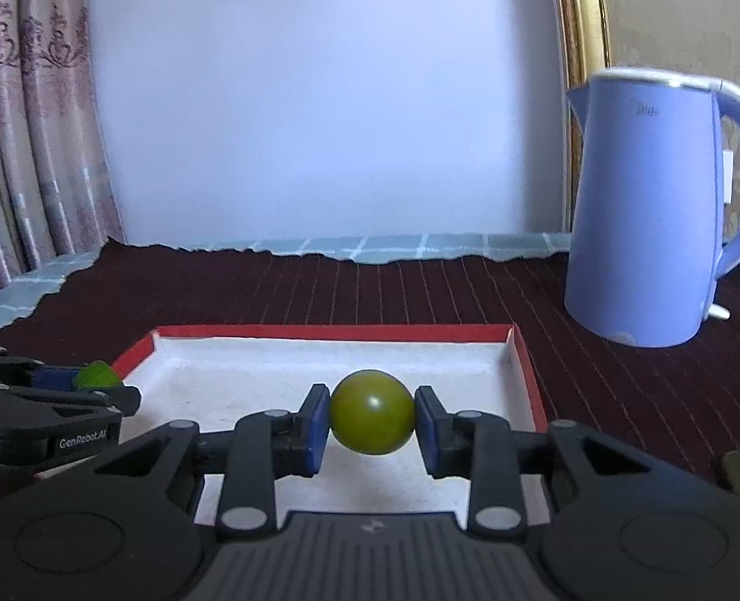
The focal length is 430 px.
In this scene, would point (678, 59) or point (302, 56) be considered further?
point (302, 56)

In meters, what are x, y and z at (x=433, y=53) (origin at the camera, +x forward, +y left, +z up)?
(0.716, -0.119, 0.466)

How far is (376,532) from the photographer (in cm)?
5.5

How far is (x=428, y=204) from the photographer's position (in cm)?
85.9

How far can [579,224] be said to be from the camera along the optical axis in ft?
1.204

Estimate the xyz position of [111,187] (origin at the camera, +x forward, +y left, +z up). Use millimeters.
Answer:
(1124, 791, 342)

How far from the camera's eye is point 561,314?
0.396 metres

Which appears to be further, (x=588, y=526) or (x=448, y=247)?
(x=448, y=247)

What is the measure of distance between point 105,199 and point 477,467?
139.0cm

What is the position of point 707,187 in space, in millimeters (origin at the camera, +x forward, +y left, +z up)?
(273, -284, 93)

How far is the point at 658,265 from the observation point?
0.996ft

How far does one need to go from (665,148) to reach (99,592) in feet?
1.273

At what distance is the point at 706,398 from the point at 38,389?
1.393ft

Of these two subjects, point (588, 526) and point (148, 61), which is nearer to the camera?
point (588, 526)

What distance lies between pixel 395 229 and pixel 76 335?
65.0 cm

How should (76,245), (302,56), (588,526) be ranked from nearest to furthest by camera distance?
1. (588,526)
2. (302,56)
3. (76,245)

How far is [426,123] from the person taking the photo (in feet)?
2.575

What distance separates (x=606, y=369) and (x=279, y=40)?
86.8 cm

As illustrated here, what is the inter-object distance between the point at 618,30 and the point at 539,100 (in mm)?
212

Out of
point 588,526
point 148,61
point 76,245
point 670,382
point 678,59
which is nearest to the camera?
point 588,526

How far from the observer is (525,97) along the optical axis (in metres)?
0.697

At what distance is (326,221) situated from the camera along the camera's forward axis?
3.118ft

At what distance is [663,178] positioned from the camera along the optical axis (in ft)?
0.917
